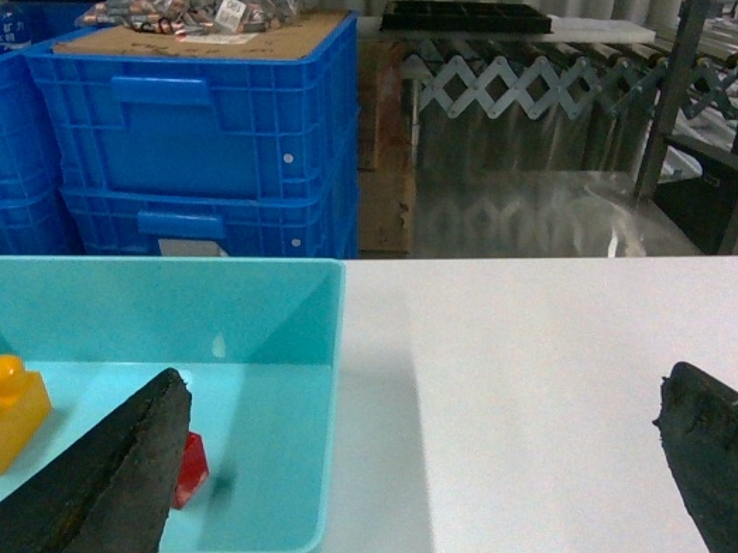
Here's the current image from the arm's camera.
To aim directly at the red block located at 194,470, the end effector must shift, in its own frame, down.
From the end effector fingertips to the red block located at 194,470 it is 31.2 cm.
